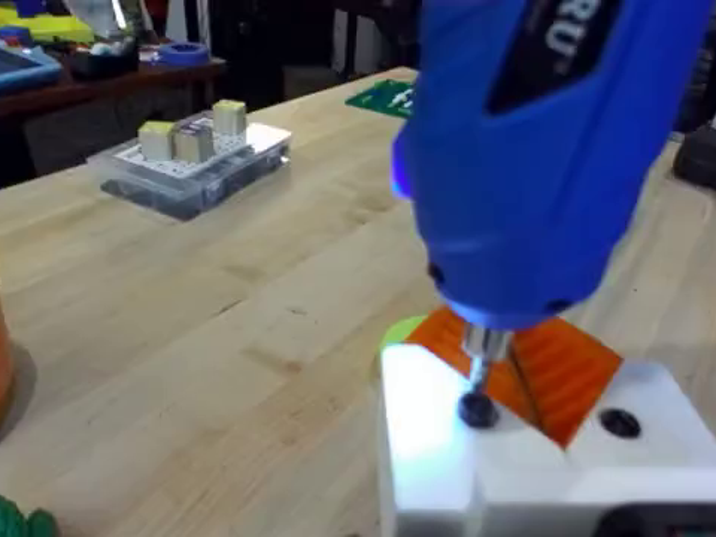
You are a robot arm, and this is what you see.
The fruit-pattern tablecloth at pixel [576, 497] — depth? Fruit-pattern tablecloth not visible.
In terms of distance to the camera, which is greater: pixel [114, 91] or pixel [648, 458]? Pixel [114, 91].
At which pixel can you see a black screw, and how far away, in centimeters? [478, 410], 9 cm
